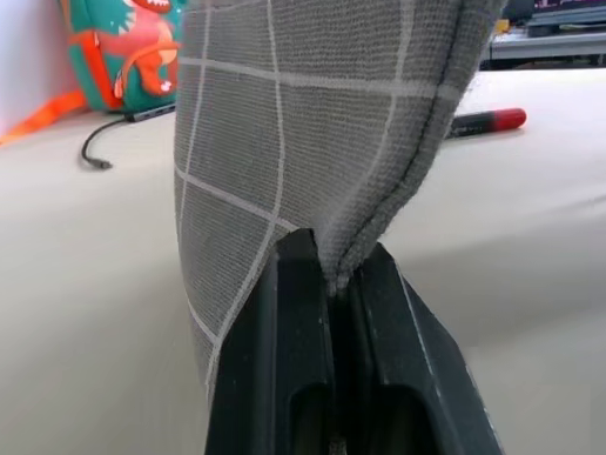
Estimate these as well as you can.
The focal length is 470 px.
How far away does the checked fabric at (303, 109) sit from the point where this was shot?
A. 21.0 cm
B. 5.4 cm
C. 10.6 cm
C. 10.6 cm
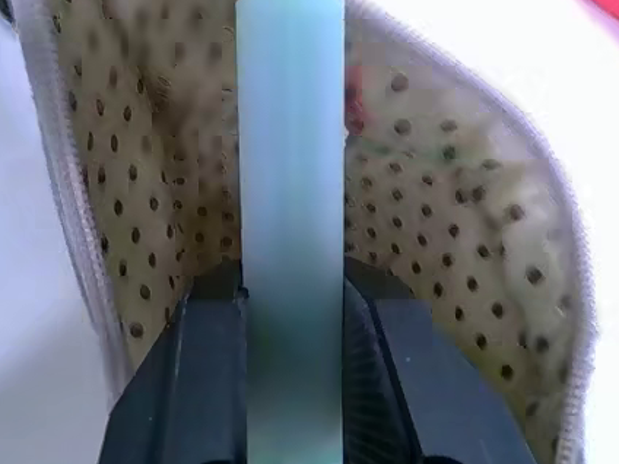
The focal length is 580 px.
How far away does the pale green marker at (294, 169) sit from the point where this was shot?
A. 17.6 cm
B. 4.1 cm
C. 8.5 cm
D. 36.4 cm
C. 8.5 cm
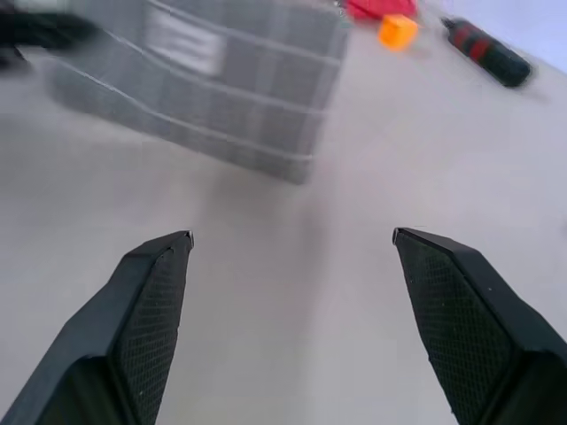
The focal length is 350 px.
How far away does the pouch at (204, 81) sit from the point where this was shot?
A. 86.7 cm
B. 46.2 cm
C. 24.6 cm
C. 24.6 cm
